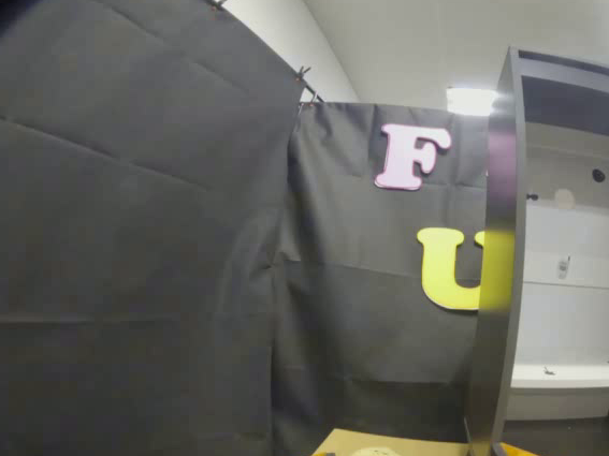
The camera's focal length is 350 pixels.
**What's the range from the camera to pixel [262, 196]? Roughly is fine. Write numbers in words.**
one hundred twenty-seven centimetres

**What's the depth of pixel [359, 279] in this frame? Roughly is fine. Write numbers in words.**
one hundred eighteen centimetres

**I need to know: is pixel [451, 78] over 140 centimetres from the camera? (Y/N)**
Y

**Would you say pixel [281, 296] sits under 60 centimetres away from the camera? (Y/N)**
N

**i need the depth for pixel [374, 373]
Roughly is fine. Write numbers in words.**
one hundred seven centimetres

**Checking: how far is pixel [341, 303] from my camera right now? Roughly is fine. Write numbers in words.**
one hundred sixteen centimetres

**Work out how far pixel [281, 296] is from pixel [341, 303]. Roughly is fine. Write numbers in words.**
twenty-two centimetres

